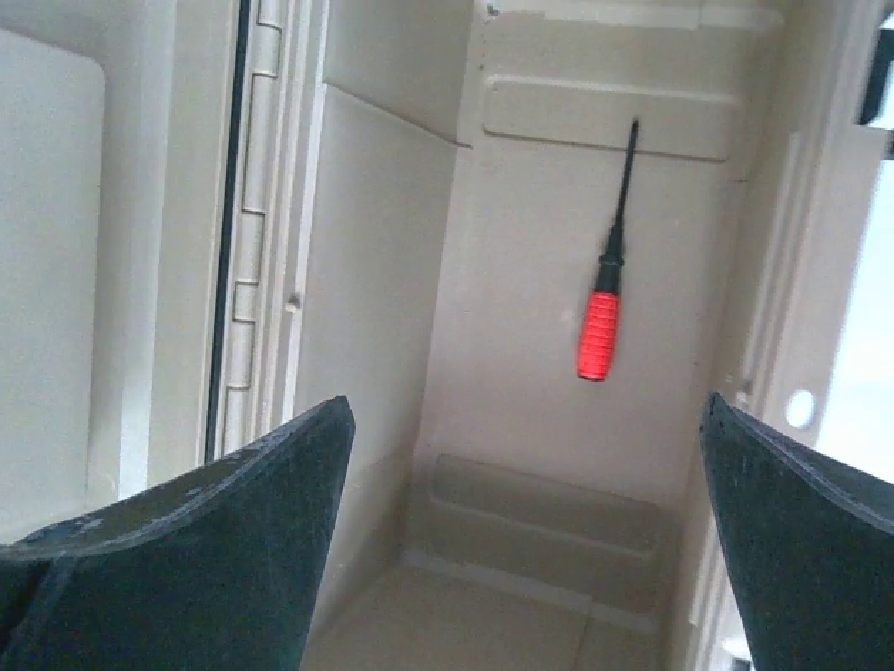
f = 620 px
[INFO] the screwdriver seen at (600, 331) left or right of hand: right
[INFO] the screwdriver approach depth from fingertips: 0.172 meters
